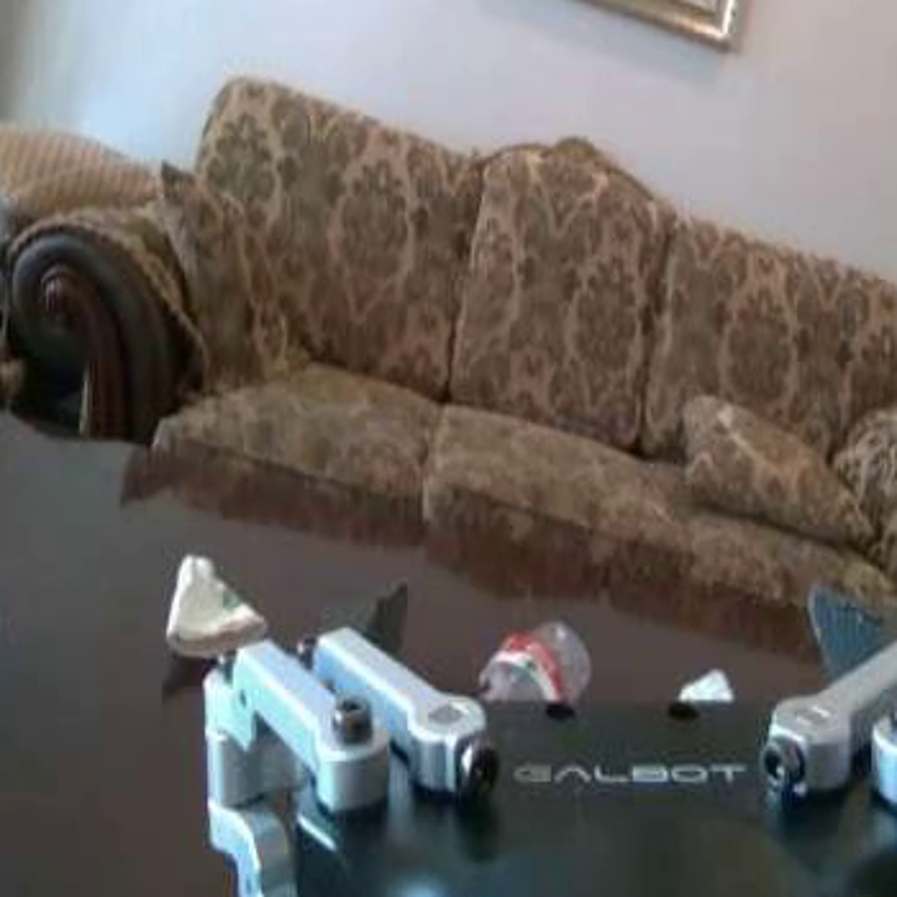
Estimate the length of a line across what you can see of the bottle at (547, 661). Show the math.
True span ≈ 11.0 cm
Edges: (491, 660), (591, 663)
Span in pixels = √((591 - 491)² + (663 - 660)²) = 100 px
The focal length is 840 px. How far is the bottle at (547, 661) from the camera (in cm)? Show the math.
Distance from the camera = focal length · true span / span in pixels = 840 · 11.0 / 100 = 92.4 cm
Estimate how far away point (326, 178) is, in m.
2.247
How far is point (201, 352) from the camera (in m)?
1.757
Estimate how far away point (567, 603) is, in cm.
118.7
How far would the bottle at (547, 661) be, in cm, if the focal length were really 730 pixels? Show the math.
Distance from the camera = focal length · true span / span in pixels = 730 · 11.0 / 100 = 80.3 cm
